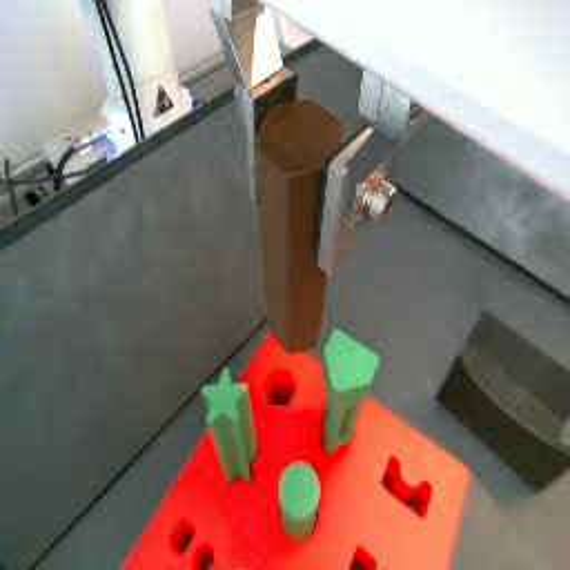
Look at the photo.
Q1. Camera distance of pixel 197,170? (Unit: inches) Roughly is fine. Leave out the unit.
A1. 17

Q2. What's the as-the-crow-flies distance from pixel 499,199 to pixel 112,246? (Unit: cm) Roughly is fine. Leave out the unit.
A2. 54

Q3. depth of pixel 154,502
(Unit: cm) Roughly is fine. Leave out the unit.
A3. 37

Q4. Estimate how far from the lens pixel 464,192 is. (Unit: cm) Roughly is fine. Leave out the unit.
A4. 55

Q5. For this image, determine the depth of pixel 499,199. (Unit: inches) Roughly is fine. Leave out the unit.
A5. 21

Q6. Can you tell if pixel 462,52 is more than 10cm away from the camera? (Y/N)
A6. N.

